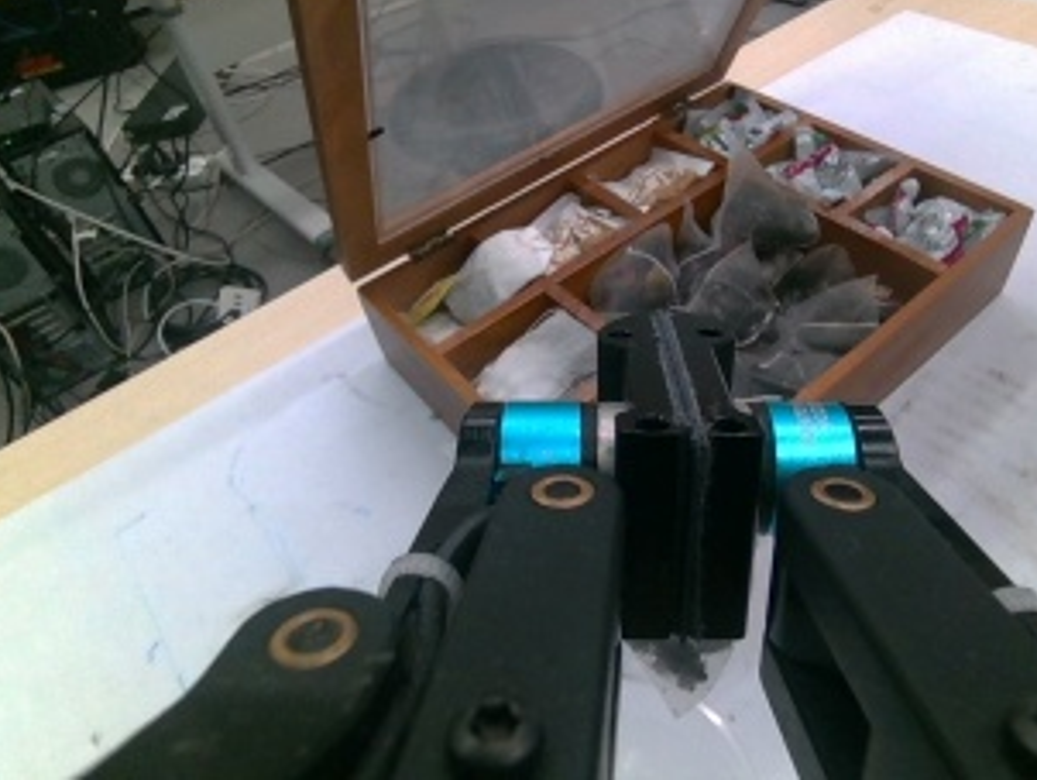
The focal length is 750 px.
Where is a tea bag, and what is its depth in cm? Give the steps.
Location: (633, 290)
Endpoints: (594, 277), (676, 264)
Size in the image = √((676 - 594)² + (277 - 264)²) = 83 px
True size ≈ 3.9 cm
Distance = focal length · true size / size in the image = 750 · 3.9 / 83 = 35.2 cm
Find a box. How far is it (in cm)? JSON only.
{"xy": [509, 70], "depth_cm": 30.8}
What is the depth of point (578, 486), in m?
0.08
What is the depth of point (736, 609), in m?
0.09
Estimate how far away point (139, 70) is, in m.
2.37
